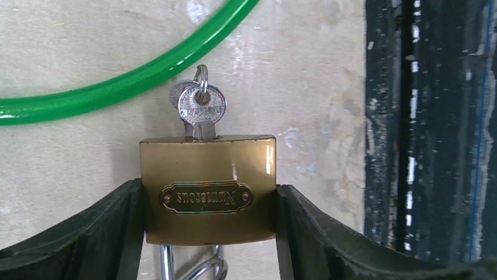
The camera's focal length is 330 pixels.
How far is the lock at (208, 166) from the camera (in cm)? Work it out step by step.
True size ≈ 7.5 cm
Endpoints: (204, 66), (212, 243)
Apparent size = sqrt((212 - 204)^2 + (243 - 66)^2) = 177 px
Depth = focal length * true size / apparent size = 330 * 7.5 / 177 = 14.0 cm
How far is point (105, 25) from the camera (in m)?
0.155
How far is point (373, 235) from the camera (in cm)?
22.8
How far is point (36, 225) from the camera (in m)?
0.159
